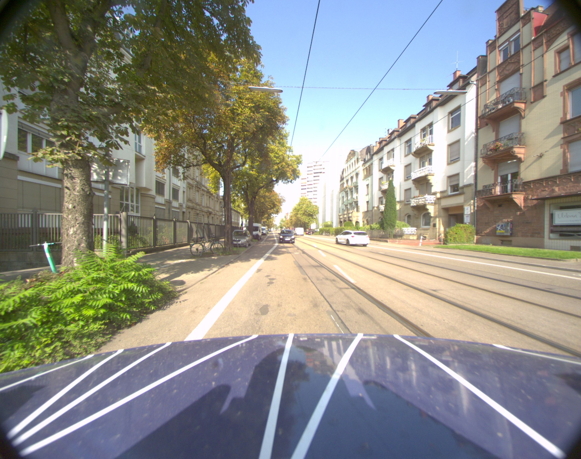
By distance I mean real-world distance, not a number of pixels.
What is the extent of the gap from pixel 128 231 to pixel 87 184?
842 cm

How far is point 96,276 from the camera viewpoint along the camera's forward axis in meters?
3.35

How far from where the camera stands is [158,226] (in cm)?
1264

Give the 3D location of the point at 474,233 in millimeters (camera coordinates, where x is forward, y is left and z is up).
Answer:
(18845, -16914, -191)

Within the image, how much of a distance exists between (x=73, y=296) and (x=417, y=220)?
30.8 m

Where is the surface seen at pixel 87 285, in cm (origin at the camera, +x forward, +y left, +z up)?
(321, 321, -84)

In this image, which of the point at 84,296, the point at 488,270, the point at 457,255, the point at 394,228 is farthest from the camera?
the point at 394,228

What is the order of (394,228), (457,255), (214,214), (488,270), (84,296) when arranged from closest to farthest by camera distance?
(84,296) → (488,270) → (457,255) → (394,228) → (214,214)

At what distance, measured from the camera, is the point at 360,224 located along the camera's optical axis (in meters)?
43.9

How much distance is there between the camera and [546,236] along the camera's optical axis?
14.3m

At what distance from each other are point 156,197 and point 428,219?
106 feet

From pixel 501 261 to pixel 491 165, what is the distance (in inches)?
468

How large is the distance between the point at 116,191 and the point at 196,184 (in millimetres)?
31517

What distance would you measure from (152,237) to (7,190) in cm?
644

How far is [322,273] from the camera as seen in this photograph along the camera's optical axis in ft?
24.4

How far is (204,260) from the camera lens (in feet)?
34.4

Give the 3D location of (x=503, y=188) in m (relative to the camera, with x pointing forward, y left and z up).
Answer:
(19.25, -19.97, 4.06)

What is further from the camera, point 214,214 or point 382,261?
point 214,214

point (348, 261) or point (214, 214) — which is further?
point (214, 214)

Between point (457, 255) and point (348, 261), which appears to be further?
point (457, 255)

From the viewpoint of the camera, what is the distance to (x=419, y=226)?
26274 mm

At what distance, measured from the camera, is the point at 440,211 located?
75.8ft

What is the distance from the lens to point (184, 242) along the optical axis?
16245mm
